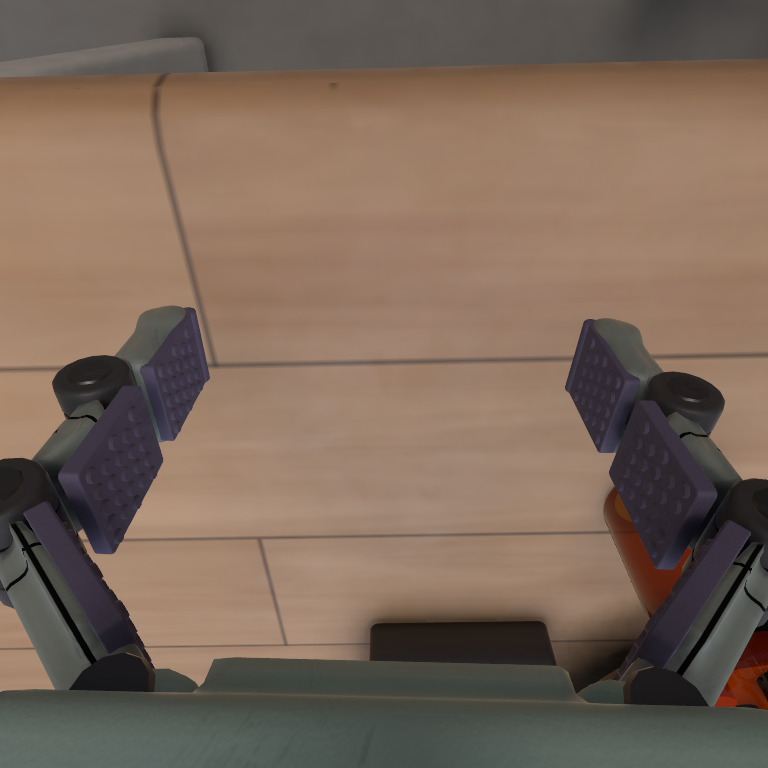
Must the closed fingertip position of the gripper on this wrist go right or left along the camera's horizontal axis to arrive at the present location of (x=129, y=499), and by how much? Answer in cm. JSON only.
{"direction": "left", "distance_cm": 5.3}

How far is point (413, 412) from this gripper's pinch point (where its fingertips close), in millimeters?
111

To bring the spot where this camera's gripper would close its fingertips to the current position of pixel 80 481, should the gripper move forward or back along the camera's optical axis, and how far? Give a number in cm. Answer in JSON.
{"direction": "back", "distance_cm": 5.1}

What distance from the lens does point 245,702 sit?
0.047 metres

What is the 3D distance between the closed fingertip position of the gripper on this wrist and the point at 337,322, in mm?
84

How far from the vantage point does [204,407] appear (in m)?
0.245

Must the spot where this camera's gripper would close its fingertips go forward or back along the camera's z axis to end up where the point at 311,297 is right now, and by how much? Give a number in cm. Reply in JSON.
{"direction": "forward", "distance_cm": 7.2}

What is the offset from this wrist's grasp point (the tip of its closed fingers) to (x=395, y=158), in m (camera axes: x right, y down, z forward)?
(0.003, -0.070, 0.041)

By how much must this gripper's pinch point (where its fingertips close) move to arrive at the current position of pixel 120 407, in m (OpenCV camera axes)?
(-0.053, 0.013, -0.038)

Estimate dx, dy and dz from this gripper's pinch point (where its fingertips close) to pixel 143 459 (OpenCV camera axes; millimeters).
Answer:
(-52, 24, -29)

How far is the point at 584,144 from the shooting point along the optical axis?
0.586ft

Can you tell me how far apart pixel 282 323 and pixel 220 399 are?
2.06 inches

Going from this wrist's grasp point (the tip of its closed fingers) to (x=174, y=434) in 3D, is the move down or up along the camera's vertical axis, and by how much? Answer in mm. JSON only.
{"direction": "down", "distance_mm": 20}

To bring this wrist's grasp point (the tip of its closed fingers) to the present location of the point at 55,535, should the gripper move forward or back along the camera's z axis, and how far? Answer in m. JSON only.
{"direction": "back", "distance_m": 0.062}

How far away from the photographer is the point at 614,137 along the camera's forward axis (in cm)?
17.7

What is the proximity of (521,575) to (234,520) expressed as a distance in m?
0.177

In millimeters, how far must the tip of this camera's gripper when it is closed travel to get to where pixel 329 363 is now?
95

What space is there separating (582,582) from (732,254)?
0.710 ft

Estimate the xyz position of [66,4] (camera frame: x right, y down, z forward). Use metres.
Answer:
(-0.468, -0.559, 0.769)

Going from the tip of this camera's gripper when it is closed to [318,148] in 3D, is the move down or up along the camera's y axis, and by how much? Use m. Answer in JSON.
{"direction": "up", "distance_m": 0.073}
